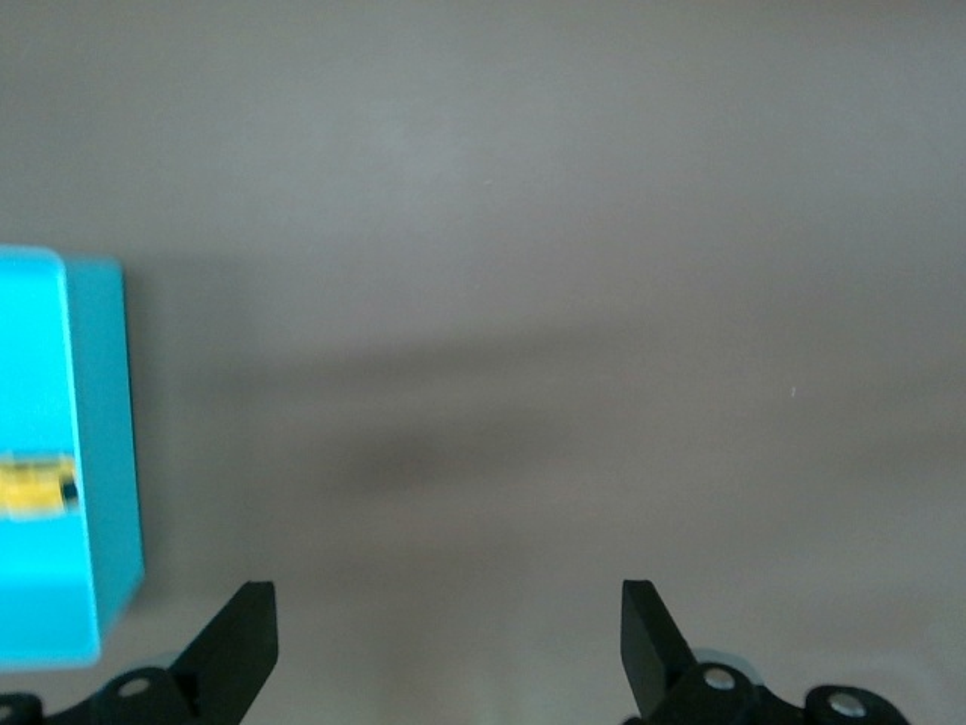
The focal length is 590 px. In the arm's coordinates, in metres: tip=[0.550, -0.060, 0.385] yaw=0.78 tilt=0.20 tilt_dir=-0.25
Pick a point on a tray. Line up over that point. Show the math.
Tray: at (92, 452)
Going straight down, the gripper lands at: (431, 328)
Error right in the image ≈ -0.264 m
Error up in the image ≈ -0.069 m
Image right, in the arm's axes = (cos(yaw), sin(yaw)) = (cos(0.78), sin(0.78)) = (0.711, 0.703)
Image up, in the arm's axes = (-sin(yaw), cos(yaw)) = (-0.703, 0.711)
Move = error right × image right + error up × image up = -0.264 × (0.711, 0.703) + (-0.069) × (-0.703, 0.711) = (-0.139, -0.235) m
Goal = tip + move = (0.550, -0.060) + (-0.139, -0.235) = (0.411, -0.295) m
Distance to move = √((-0.139)² + (-0.235)²) = 0.273 m
Lined up before moving (within 0.02 m)? 0.273 ≥ 0.02, so no
